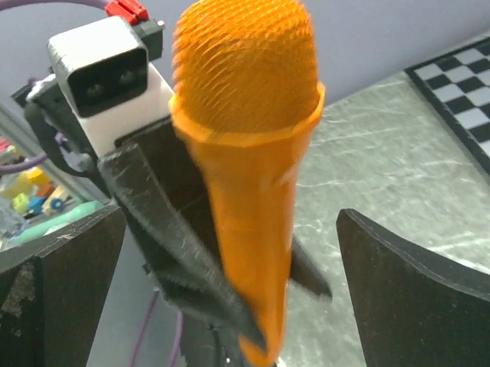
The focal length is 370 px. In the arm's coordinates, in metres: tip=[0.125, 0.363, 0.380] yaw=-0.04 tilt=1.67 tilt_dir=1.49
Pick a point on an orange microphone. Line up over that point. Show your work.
Orange microphone: at (247, 101)
Going straight down, the gripper lands at: (228, 214)
Offset right in the image ≈ 0.029 m
Offset up in the image ≈ -0.009 m, after correcting for the viewing angle (in raw pixels, the point is above the landing spot)
Image right, in the arm's axes = (cos(yaw), sin(yaw)) = (cos(-0.04), sin(-0.04)) = (0.999, -0.040)
Image up, in the arm's axes = (-sin(yaw), cos(yaw)) = (0.040, 0.999)
Move = offset right · image right + offset up · image up = 0.029 · (0.999, -0.040) + (-0.009) · (0.040, 0.999) = (0.029, -0.010) m
New position = tip + move = (0.125, 0.363) + (0.029, -0.010) = (0.154, 0.353) m
Length of the move = √(0.029² + (-0.010)²) = 0.031 m
Already lined up (within 0.02 m)? 0.031 ≥ 0.02, so no
